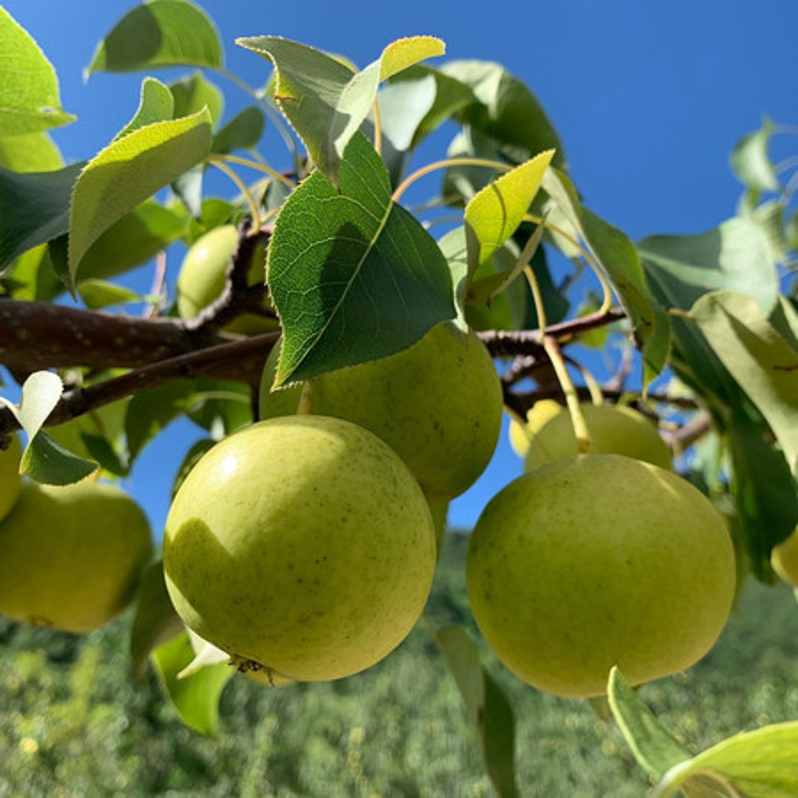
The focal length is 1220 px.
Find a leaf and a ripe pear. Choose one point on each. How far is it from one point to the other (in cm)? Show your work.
Leaf: pixel (352, 272), depth ≈ 29.7 cm
Ripe pear: pixel (302, 547), depth ≈ 28.1 cm
Offset in the image plane ≈ 6.6 cm
Depth offset = 29.7 - 28.1 = 1.6 cm
Straight-line distance = sqrt(offset in the image plane^2 + depth offset^2) = sqrt(6.6^2 + 1.6^2) = 6.8 cm
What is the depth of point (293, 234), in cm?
28.4
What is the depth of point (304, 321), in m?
0.283
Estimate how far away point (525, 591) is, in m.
0.328
